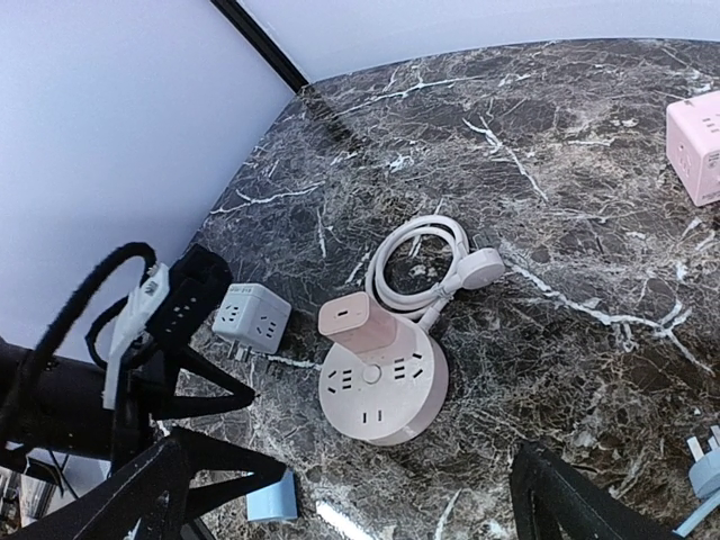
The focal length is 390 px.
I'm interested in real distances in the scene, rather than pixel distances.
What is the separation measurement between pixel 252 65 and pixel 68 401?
787mm

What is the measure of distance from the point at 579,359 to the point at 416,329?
121mm

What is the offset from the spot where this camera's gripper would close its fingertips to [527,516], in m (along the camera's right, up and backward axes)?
(0.046, -0.013, 0.014)

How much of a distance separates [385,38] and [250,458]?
0.662 metres

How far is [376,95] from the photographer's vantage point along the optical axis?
56.9 cm

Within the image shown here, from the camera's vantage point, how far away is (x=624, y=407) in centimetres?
19.1

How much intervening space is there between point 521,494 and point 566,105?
39.3 centimetres

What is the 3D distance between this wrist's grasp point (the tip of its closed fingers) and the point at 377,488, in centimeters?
20.0

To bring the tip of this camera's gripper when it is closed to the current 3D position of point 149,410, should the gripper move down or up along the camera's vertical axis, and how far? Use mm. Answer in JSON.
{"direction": "down", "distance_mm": 25}

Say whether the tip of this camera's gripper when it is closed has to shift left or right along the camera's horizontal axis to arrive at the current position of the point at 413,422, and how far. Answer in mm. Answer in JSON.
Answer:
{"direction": "right", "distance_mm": 43}

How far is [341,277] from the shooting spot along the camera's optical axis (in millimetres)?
399

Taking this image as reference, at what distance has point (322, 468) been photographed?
0.293 metres

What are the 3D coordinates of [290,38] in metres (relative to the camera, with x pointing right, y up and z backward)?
(-0.124, 0.487, -0.704)

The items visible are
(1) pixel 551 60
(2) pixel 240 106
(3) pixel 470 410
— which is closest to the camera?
(3) pixel 470 410

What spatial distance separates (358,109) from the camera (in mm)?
575

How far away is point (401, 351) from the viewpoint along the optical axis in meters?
0.279

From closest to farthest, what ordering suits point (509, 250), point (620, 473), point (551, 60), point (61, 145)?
point (620, 473) < point (509, 250) < point (551, 60) < point (61, 145)

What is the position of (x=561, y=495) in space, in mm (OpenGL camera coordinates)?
(47, -49, -66)

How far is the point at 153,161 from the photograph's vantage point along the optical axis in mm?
646

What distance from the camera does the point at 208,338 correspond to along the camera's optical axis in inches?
19.00

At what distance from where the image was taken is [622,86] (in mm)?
306

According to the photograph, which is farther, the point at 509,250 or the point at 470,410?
the point at 509,250

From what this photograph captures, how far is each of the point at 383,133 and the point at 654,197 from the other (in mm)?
348

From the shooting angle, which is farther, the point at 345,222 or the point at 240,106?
the point at 240,106

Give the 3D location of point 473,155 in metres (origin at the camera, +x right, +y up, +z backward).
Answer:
(0.129, 0.121, -0.379)

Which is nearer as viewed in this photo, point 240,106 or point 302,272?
point 302,272

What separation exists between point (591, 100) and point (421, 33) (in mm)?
336
